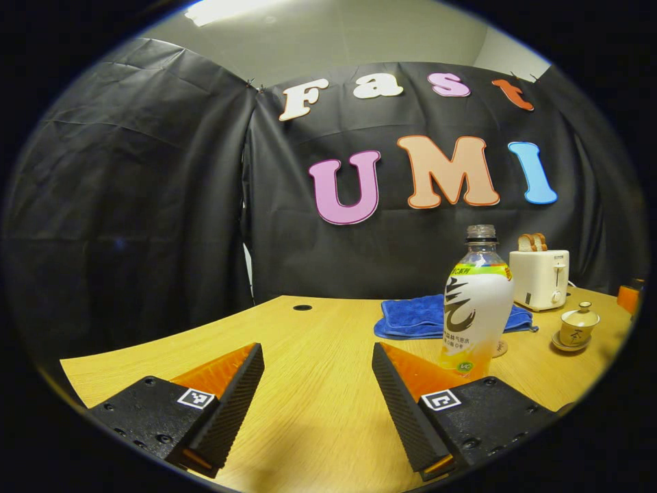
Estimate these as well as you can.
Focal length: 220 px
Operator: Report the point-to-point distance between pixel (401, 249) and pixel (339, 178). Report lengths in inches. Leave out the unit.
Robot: 15.2
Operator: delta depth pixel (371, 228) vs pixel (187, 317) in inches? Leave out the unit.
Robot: 8.1
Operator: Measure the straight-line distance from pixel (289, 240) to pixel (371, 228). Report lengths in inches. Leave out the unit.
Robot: 12.3
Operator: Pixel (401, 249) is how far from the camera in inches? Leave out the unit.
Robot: 29.3
